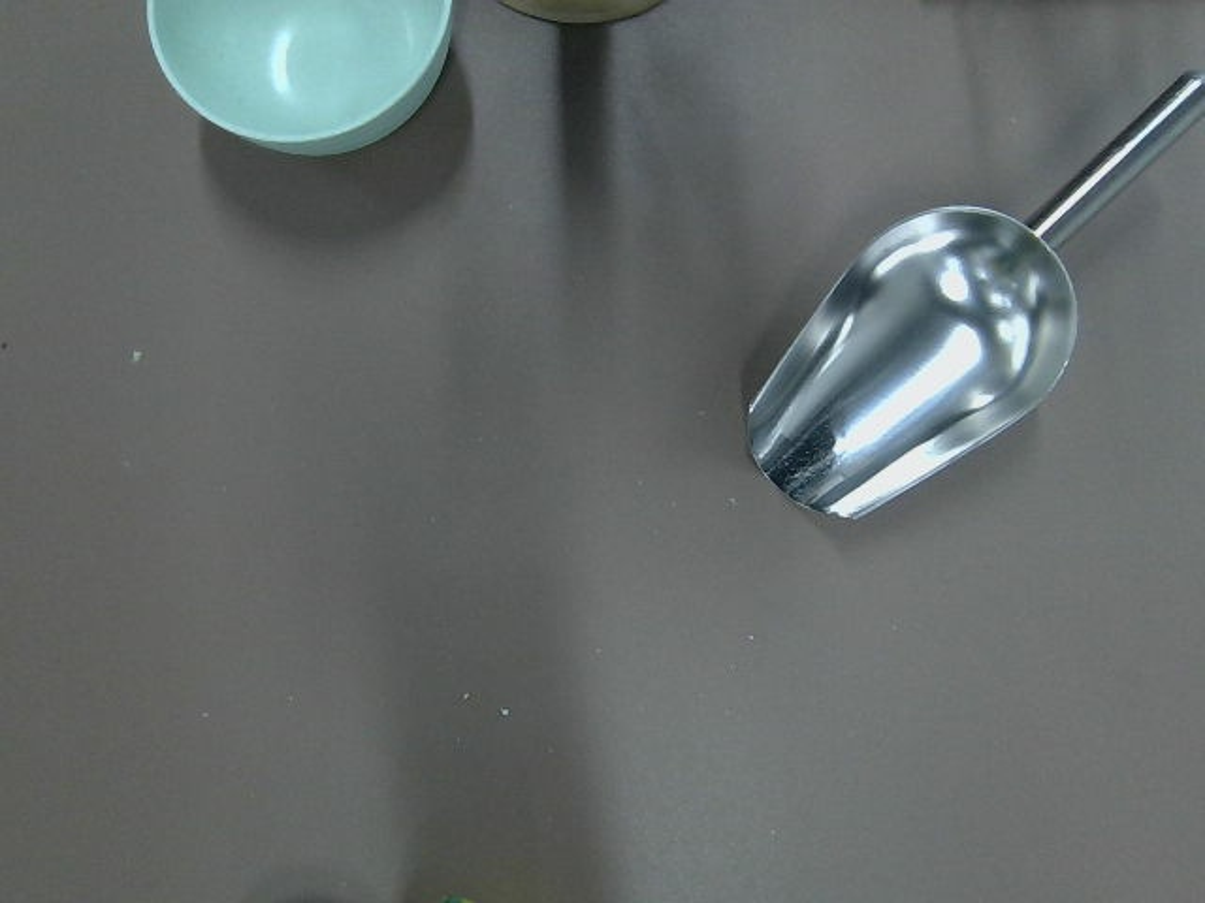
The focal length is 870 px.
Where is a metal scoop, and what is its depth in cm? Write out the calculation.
Location: (944, 337)
Endpoints: (939, 208), (1057, 380)
Apparent size = sqrt((1057 - 939)**2 + (380 - 208)**2) = 209 px
Physical size ~ 8.9 cm
Distance from the camera = focal length * physical size / apparent size = 870 * 8.9 / 209 = 37.0 cm
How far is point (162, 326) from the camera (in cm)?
42.3
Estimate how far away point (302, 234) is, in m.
0.423
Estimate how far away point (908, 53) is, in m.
0.416
